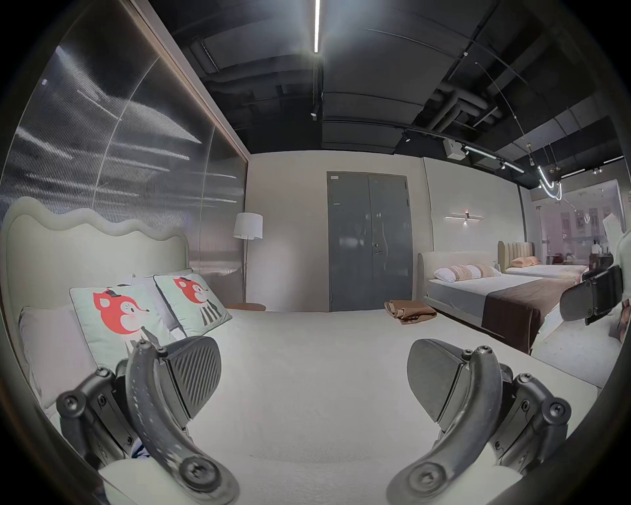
Operator: If you measured straight from the brown folded garment @ [408, 312] to the floor lamp @ [247, 226] with a ruler, what would you get? Tell me briefly.
Robot: Close to 1.92 m.
Operator: Can you tell me which is farther away, the floor lamp @ [247, 226] or the surface at [280, 134]? Answer in a sentence.
Robot: The surface at [280, 134] is further away.
Operator: depth check: the brown folded garment @ [408, 312] vs the surface at [448, 163], which is farther
Answer in a sentence.
Robot: My answer is the surface at [448, 163].
Operator: Check which of the surface at [317, 209] and the surface at [379, 123] is farther from the camera. Answer in a sentence.
Robot: The surface at [317, 209] is deeper.
Operator: How far does the surface at [257, 180] sit from the surface at [280, 134]? Answer in a sentence.
Robot: I'd say 1.01 m.
